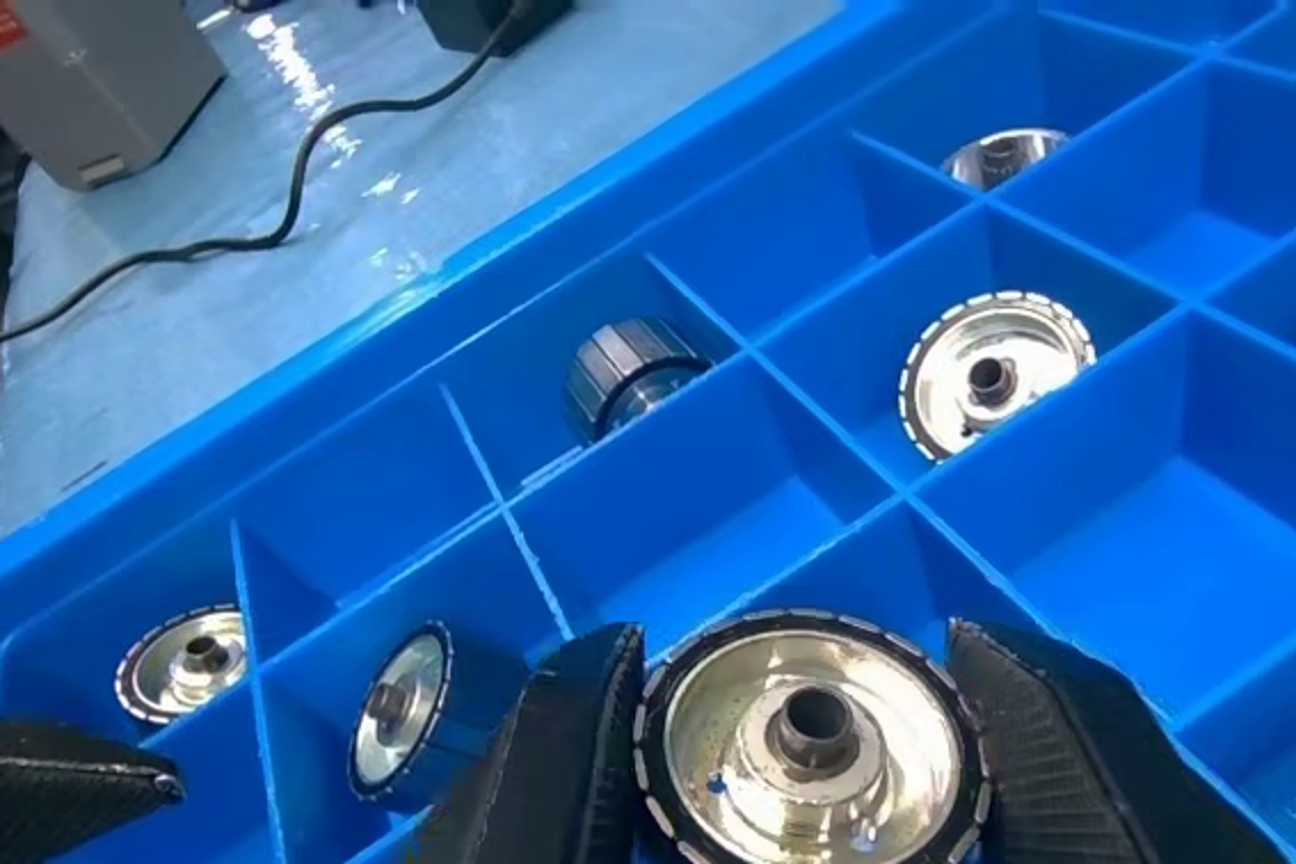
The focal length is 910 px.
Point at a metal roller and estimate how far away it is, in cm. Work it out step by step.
Pixel: (810, 771)
Edges: (646, 811), (988, 790)
Span in pixels = √((988 − 646)² + (811 − 790)²) = 343 px
Real span ≈ 3.2 cm
Depth = focal length × real span ÷ span in pixels = 910 × 3.2 ÷ 343 = 8.5 cm
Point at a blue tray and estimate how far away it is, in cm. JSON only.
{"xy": [1212, 513], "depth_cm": 16.3}
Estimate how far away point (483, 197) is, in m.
0.342
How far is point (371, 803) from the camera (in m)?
0.167
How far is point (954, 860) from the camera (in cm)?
7.9
